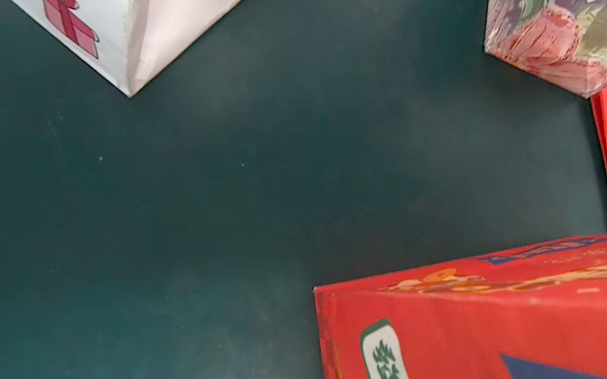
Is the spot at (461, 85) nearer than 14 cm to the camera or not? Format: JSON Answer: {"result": false}
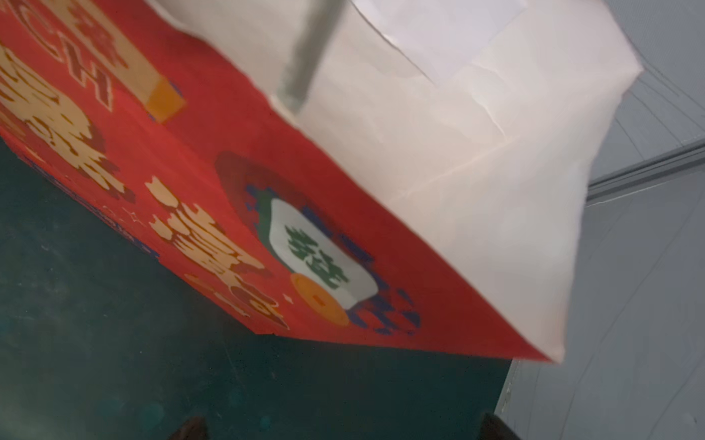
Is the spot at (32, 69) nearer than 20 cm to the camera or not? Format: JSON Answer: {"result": true}
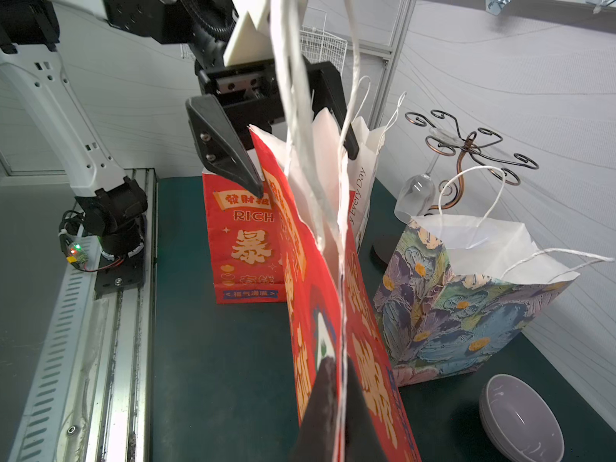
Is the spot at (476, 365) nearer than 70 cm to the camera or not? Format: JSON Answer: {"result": true}
